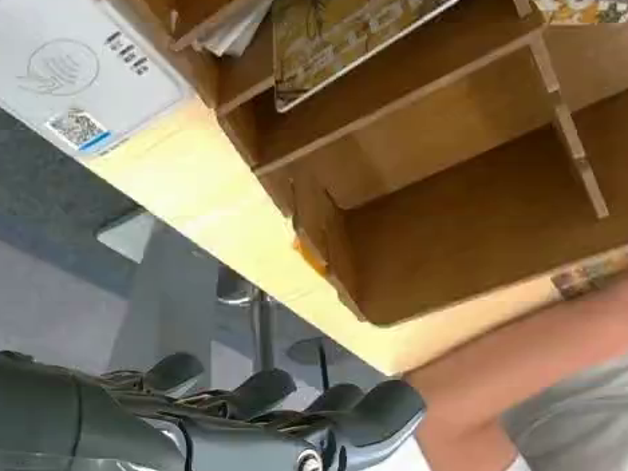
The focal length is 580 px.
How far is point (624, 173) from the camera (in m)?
0.207
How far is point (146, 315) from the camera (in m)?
1.420
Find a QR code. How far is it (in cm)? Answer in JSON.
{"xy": [74, 125], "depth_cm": 28.4}
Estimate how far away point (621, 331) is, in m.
0.470
